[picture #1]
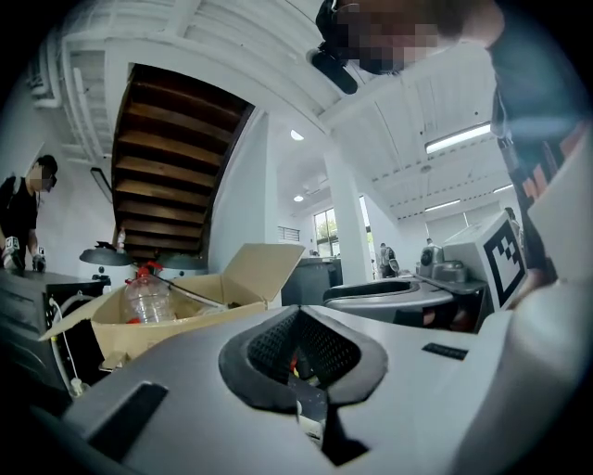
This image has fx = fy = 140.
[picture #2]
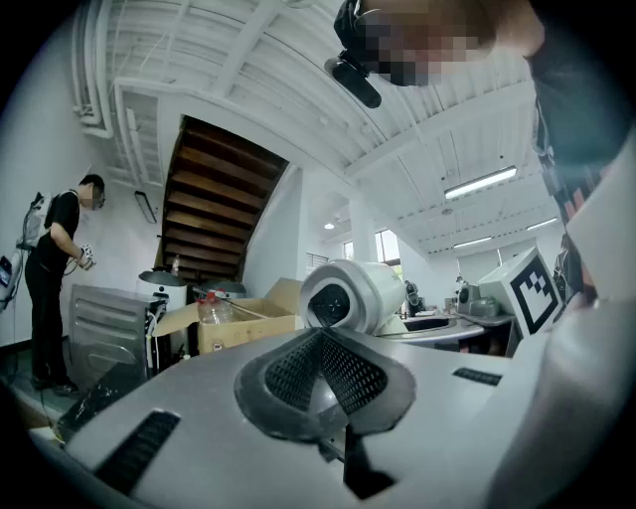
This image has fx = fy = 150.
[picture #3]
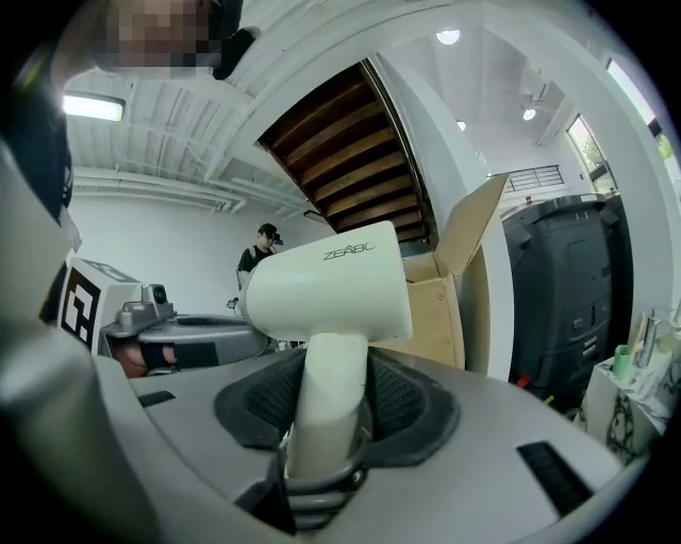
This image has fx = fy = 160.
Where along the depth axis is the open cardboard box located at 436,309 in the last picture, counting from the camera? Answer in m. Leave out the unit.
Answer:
0.34
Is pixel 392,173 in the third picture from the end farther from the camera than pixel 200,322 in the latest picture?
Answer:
Yep
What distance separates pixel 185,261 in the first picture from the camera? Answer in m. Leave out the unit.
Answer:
1.11
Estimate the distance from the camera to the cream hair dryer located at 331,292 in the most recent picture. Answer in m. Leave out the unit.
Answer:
0.08
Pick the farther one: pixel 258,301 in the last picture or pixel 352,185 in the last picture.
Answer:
pixel 352,185 in the last picture
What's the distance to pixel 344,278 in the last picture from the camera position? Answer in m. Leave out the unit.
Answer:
0.08
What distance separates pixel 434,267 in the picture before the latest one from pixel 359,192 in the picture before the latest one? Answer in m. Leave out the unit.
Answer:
5.38
